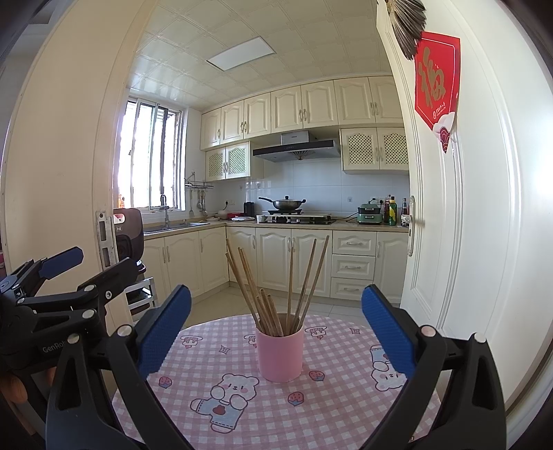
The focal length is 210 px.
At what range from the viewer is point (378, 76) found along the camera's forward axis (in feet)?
5.257

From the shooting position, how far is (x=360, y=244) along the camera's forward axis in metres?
1.782

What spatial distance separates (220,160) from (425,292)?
269.4 cm

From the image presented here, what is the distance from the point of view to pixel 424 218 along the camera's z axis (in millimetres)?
653

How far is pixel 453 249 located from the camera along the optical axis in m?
0.402

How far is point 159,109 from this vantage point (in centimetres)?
210.9

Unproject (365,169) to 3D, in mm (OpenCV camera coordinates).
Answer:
(889, -551, 1926)

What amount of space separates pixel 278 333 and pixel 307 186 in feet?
7.613

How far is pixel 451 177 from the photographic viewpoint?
1.343 ft

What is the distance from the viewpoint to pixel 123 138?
1.737 metres

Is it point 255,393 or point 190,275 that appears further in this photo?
point 190,275

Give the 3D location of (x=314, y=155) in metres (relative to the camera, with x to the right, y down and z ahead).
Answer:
(0.438, -0.768, 2.243)

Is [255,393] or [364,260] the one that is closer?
[255,393]

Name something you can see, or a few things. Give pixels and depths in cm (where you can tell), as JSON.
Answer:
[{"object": "pink checked cloth", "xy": [345, 405]}, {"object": "pink cup", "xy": [281, 352], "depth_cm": 29.2}, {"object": "white door", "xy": [459, 225]}]

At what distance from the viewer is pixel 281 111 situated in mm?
2121

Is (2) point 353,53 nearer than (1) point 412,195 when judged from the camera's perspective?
No

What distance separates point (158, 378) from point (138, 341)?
0.354 meters

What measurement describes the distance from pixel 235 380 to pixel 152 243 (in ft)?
5.087
